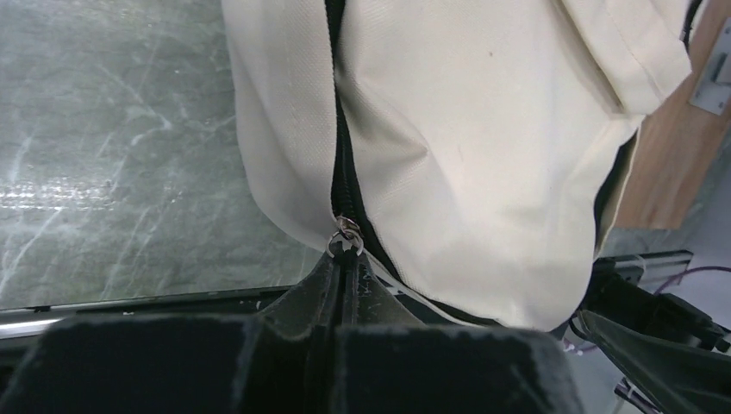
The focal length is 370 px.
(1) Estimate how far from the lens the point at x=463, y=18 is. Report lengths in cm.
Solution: 17.7 centimetres
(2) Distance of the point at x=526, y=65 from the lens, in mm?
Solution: 194 millimetres
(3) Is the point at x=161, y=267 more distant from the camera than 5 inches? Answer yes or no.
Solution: yes
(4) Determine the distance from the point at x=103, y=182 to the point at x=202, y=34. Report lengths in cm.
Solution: 10.3 centimetres
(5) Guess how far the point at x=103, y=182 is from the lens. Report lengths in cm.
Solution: 21.5 centimetres
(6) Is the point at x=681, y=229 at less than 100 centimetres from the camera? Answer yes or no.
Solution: yes
